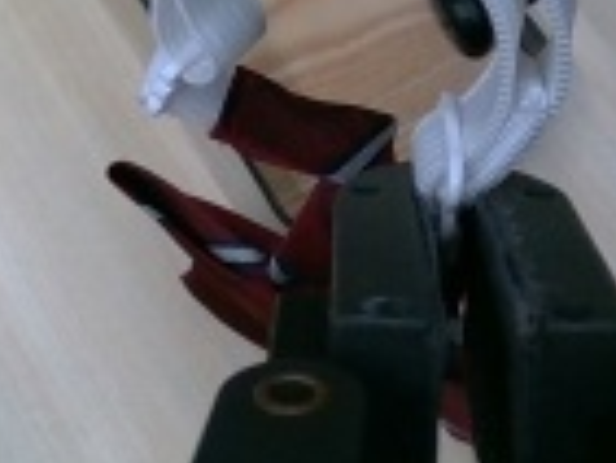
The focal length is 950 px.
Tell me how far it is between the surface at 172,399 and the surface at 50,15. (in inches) 5.3 inches.
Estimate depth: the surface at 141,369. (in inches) 12.5 inches.
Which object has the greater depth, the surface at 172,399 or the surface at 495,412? The surface at 172,399.
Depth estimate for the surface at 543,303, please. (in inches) 3.1 inches.
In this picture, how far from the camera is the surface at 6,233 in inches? 12.6 inches.
